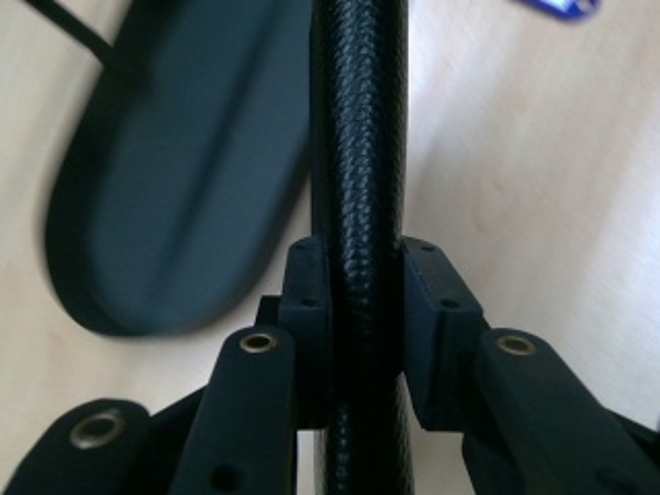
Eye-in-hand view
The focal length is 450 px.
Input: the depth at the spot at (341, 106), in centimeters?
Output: Somewhere near 9.6 cm.
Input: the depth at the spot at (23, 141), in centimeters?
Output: Somewhere near 33.2 cm.
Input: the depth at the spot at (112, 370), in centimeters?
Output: Somewhere near 26.5 cm.
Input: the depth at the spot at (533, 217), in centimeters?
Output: Somewhere near 20.7 cm.
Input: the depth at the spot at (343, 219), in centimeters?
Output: Somewhere near 9.5 cm.
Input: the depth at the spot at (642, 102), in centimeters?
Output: Somewhere near 20.1 cm.
